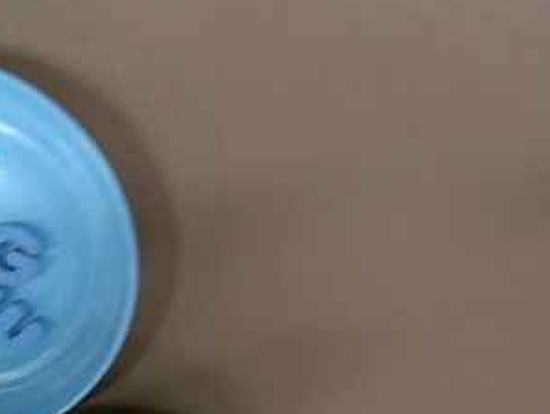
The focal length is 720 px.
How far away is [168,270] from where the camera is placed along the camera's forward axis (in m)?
0.386

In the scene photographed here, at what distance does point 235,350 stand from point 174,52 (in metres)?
0.159

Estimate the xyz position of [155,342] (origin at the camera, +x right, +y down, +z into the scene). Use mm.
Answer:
(-63, 73, 395)

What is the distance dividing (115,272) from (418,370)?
168 mm

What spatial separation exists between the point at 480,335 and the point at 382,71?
0.151 metres

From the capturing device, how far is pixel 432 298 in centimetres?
37.6

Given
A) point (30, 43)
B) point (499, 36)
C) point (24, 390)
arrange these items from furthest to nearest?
point (24, 390) > point (30, 43) > point (499, 36)

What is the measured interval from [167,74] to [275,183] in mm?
77

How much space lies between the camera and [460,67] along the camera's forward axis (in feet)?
1.148

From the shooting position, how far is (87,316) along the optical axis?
1.256 feet

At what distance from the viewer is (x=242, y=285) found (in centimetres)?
38.4

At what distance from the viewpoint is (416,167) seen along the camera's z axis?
0.362 m

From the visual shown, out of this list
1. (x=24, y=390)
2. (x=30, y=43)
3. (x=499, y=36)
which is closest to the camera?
(x=499, y=36)

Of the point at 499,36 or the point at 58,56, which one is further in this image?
the point at 58,56

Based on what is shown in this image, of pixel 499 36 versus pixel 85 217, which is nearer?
pixel 499 36

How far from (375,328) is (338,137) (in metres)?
0.104

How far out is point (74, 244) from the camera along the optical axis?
379mm

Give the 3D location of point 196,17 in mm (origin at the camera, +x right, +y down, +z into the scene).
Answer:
(-38, -93, 357)

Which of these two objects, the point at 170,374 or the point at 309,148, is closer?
the point at 309,148

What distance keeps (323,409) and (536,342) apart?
122mm

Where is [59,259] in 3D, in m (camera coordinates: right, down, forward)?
(-0.109, 0.027, 0.382)

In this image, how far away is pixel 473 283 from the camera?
0.372 m

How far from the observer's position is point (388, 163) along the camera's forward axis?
0.363m
